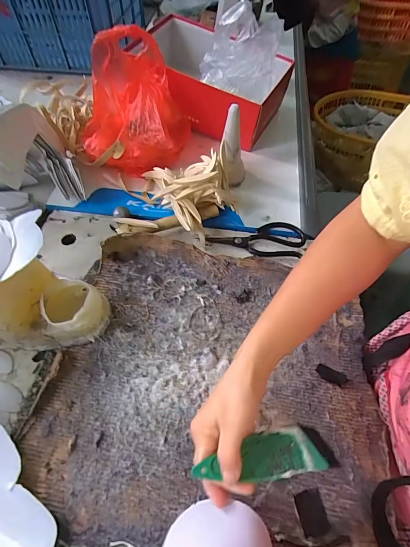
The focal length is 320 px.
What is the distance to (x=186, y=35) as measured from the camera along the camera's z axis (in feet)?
2.416

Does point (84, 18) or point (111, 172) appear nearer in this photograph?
point (111, 172)

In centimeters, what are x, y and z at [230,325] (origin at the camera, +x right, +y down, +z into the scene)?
(3.7, 7.4, 45.4)

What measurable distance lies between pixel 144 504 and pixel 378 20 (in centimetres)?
251.5

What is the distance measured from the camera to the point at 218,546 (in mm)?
283

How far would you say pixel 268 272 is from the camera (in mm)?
496

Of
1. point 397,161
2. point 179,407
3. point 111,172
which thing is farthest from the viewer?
point 111,172

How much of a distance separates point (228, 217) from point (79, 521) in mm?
474

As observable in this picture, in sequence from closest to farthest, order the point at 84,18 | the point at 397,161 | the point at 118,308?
the point at 397,161 < the point at 118,308 < the point at 84,18

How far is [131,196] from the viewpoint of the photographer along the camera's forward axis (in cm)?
60.9

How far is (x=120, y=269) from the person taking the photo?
0.488 metres

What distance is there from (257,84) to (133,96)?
24.8cm

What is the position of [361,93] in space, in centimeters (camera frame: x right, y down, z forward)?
(80.3, -92.5, 163.9)

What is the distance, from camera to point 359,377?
1.380 ft

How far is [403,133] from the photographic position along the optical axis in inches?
9.70

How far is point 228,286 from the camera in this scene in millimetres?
486

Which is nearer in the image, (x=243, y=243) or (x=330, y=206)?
(x=243, y=243)

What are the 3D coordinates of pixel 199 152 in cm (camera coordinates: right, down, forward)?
(-1.3, -27.3, 71.8)

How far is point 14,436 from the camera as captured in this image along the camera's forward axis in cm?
36.9

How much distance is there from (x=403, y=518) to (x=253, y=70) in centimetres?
74.5

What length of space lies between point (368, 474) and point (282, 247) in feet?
1.131

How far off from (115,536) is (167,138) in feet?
1.983
